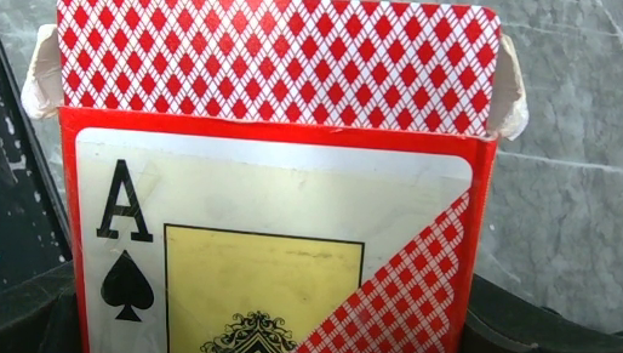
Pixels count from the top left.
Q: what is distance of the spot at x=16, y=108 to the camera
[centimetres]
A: 28.2
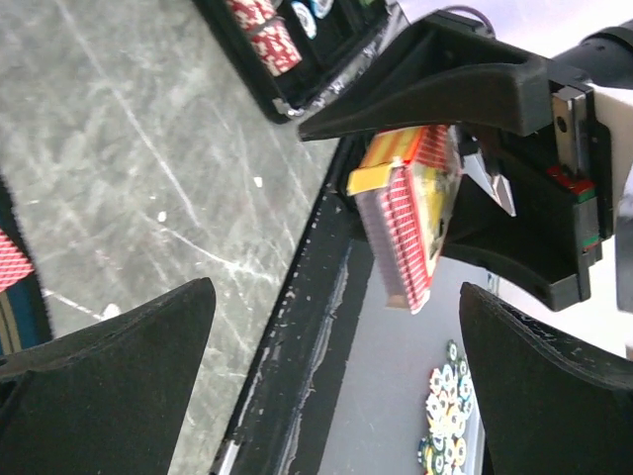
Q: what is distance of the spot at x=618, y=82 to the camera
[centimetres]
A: 15.2
